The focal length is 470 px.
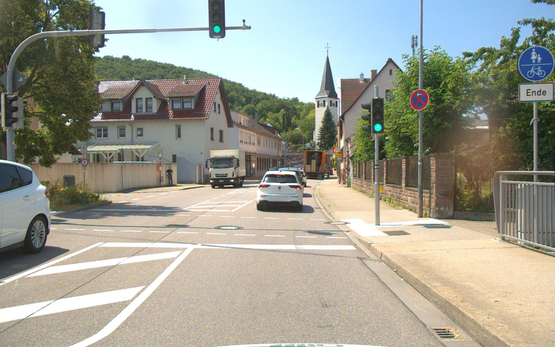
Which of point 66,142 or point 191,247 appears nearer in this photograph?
point 191,247

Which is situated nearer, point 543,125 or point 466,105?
point 543,125

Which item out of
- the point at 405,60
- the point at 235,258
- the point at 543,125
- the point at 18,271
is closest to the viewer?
the point at 18,271

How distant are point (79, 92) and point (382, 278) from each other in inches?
591

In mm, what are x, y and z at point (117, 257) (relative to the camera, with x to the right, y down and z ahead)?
(-2792, 1408, 7934)

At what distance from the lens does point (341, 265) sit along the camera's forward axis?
24.9ft

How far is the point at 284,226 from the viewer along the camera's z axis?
12.5 metres

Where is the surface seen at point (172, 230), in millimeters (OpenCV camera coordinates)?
(-2673, 1395, 11394)

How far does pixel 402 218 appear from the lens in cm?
1374

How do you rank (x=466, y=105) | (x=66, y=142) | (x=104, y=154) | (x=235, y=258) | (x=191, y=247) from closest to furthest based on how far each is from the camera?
(x=235, y=258) < (x=191, y=247) < (x=466, y=105) < (x=66, y=142) < (x=104, y=154)

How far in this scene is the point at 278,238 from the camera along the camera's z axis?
10.3m

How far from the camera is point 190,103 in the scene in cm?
5216

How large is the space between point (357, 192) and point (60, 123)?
1624cm

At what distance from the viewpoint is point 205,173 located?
51406 mm

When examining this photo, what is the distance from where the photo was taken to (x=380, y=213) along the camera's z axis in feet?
50.3

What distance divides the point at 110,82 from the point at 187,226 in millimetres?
50321

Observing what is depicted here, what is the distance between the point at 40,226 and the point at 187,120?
144ft

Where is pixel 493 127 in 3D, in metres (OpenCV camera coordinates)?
(6.42, -1.25, 14.17)

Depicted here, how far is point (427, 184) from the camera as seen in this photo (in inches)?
576

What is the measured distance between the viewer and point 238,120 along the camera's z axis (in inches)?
2668

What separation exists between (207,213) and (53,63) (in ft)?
25.7

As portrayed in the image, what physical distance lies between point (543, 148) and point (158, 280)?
35.4ft

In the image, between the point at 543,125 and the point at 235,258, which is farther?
the point at 543,125
